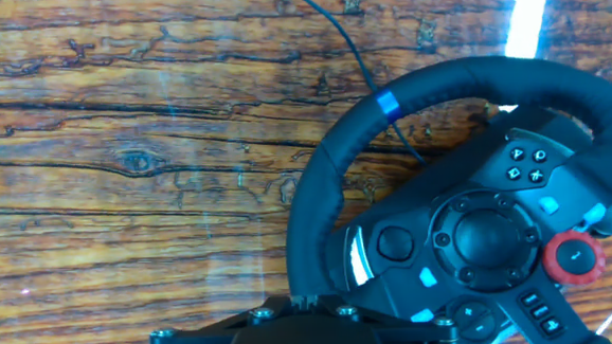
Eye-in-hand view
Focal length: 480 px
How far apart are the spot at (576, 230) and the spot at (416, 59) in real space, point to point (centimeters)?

21

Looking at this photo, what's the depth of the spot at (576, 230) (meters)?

0.32

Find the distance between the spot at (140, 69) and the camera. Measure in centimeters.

41

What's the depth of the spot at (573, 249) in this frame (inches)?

12

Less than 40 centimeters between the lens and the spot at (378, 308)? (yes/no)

Yes

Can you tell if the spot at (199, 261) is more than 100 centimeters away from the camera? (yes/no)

No

